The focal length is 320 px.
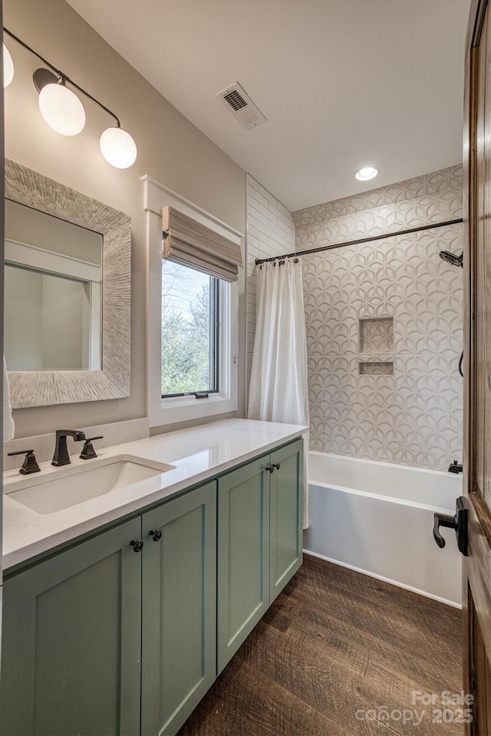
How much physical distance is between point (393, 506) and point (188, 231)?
1.99m

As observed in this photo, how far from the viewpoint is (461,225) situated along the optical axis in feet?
7.13

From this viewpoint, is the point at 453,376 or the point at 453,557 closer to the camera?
the point at 453,557

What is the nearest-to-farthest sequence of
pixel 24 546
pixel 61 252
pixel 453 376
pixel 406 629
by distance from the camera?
pixel 24 546
pixel 61 252
pixel 406 629
pixel 453 376

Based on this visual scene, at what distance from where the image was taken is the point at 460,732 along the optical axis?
1140 millimetres

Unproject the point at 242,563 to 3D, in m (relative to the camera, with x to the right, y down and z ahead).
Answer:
(-0.01, 0.82, 1.33)

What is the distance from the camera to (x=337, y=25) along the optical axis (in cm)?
134

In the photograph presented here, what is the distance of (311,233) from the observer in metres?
2.90

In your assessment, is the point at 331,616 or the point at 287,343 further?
the point at 287,343

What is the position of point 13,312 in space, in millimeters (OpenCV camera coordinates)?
(-810, -194, 1103)

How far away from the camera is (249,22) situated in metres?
1.32

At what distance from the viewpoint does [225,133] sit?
1938mm

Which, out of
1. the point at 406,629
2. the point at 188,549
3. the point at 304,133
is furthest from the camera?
the point at 304,133

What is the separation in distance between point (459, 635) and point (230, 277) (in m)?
2.31

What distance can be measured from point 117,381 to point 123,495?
65 cm

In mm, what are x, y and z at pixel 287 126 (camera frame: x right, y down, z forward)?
(248, -1438, 1876)

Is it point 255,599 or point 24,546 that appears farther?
point 255,599

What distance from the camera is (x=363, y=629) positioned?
1.57 meters

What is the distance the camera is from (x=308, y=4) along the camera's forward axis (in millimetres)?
1258

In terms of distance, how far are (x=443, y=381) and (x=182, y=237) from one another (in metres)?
2.06

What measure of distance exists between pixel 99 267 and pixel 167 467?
892 millimetres

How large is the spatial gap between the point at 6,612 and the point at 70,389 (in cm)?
77

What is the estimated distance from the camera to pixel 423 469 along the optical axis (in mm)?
2355
